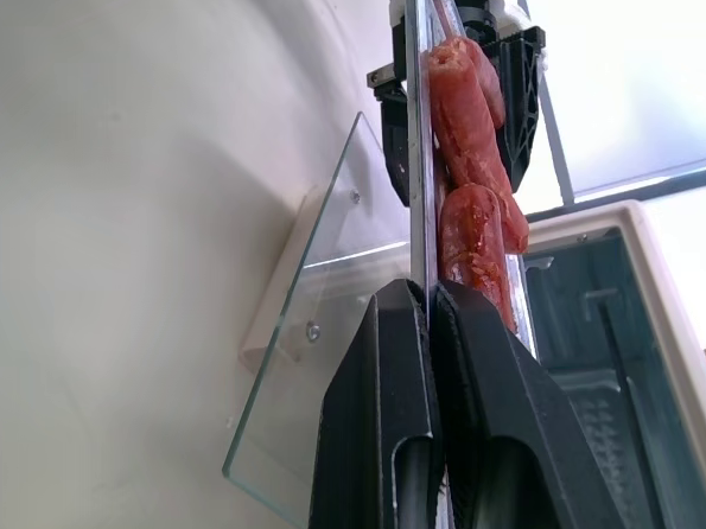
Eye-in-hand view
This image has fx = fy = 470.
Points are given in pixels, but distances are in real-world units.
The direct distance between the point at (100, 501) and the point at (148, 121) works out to 147 millimeters.
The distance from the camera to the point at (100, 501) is 141 millimeters.
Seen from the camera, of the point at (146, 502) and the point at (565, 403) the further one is the point at (146, 502).
